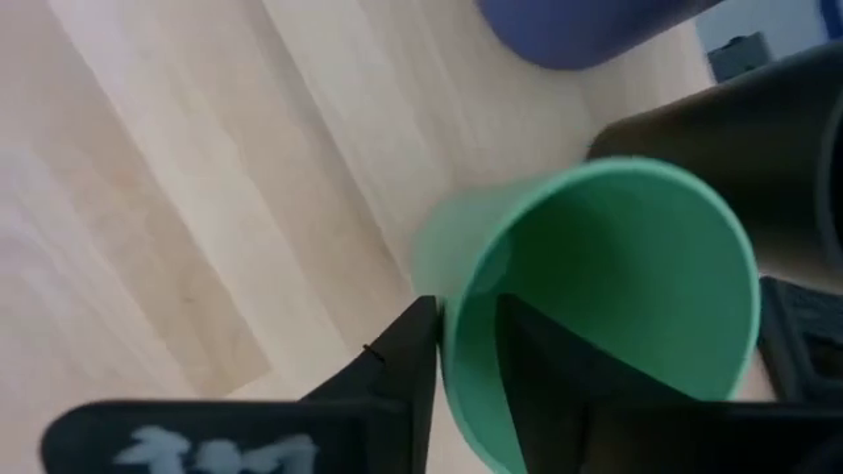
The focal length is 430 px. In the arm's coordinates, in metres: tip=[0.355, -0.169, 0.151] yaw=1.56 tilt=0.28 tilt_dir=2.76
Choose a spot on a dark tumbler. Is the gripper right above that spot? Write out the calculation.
Dark tumbler: at (751, 145)
Going straight down, the gripper lands at: (425, 257)
Gap right in the picture ≈ 0.082 m
Gap up in the picture ≈ 0.043 m
Picture right, in the arm's axes = (cos(yaw), sin(yaw)) = (cos(1.56), sin(1.56)) = (0.011, 1.000)
Picture up, in the arm's axes = (-sin(yaw), cos(yaw)) = (-1.000, 0.011)
Move = gap right × picture right + gap up × picture up = 0.082 × (0.011, 1.000) + 0.043 × (-1.000, 0.011) = (-0.042, 0.082) m
Target = tip + move = (0.355, -0.169) + (-0.042, 0.082) = (0.313, -0.087) m
Length of the move = √((-0.042)² + 0.082²) = 0.092 m
Lined up (within 0.02 m)? 0.092 ≥ 0.02, so no
